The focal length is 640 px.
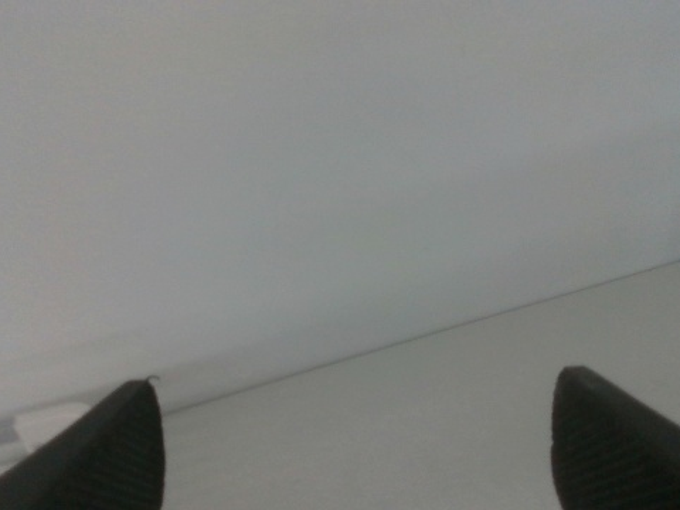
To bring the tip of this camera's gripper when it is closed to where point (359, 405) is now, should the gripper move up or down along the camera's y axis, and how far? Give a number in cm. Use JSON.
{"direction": "down", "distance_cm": 11.2}

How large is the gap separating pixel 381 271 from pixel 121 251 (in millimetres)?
236

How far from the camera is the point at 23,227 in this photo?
1.587 ft

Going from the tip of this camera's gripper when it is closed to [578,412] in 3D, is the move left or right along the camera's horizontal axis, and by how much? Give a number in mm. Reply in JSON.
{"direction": "right", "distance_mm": 36}

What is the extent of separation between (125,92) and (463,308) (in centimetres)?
39.5

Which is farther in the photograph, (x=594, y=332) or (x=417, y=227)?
(x=594, y=332)

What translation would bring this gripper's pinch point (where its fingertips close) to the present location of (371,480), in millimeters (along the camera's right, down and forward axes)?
(23, 159, 422)

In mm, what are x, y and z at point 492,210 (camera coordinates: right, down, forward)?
(143, -42, 605)

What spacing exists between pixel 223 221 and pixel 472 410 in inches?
11.11

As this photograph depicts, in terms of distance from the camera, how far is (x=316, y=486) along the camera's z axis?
543 mm

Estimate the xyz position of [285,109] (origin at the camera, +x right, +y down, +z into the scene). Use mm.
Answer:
(-42, -111, 490)

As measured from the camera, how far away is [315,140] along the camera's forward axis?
511 millimetres

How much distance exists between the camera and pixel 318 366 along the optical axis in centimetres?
65.7

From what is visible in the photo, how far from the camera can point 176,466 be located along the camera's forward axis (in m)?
0.58

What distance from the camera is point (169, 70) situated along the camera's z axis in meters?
0.45

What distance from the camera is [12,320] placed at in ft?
1.71

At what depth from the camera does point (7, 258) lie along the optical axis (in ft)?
1.61

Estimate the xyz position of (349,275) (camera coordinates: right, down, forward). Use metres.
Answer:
(0.009, 0.019, 0.601)

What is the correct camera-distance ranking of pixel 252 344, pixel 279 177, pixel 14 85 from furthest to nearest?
pixel 252 344 > pixel 279 177 > pixel 14 85

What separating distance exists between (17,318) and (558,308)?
0.52 metres

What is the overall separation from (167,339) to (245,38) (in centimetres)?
27.7

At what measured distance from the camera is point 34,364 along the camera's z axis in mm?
553

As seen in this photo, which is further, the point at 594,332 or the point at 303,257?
the point at 594,332

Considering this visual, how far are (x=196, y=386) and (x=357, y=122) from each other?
0.30 m

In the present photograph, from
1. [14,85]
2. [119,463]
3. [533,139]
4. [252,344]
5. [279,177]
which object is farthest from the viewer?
[252,344]

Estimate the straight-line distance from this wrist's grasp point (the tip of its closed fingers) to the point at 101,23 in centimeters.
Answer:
39.2

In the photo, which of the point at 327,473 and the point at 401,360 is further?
the point at 401,360
